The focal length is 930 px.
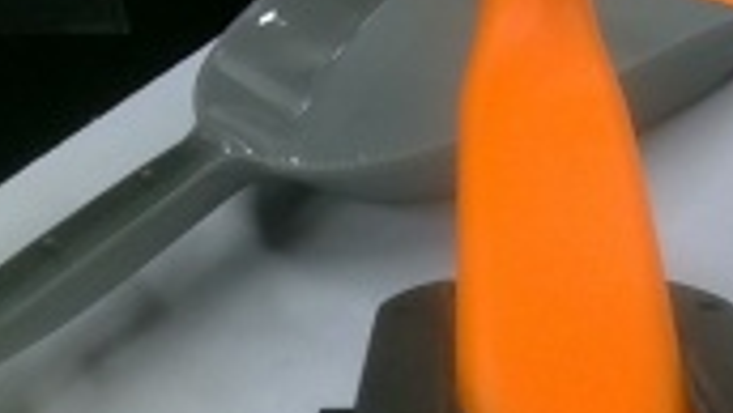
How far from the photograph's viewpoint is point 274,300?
0.884ft

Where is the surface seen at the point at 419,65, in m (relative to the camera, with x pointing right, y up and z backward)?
(0.019, 0.048, -0.326)

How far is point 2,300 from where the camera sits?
261mm

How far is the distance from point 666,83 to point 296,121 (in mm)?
127

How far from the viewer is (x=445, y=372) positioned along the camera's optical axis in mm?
84

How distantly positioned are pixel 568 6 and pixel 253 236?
208 millimetres

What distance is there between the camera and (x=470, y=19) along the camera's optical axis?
332 millimetres

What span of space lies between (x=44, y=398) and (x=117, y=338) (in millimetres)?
27

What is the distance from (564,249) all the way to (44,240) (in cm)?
21.7

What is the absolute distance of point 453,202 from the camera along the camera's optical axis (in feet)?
0.859

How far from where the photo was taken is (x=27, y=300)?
25.6 centimetres

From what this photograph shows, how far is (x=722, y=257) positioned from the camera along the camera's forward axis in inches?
7.97

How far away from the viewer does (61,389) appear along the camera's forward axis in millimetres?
286

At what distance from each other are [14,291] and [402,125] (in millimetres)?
125

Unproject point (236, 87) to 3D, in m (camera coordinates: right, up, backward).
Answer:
(-0.040, 0.037, -0.309)

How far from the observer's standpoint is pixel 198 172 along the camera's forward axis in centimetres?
26.5

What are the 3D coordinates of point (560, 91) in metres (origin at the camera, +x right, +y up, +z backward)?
(0.020, 0.012, -0.095)
